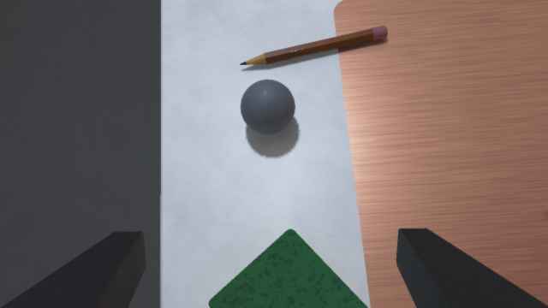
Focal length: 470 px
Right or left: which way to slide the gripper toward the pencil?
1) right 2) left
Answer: 1)
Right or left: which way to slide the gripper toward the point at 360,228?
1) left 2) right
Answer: 2)
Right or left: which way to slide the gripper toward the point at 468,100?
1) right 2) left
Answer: 1)
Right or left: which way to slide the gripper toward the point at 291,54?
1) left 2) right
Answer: 2)
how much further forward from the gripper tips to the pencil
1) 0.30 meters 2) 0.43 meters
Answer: 1)
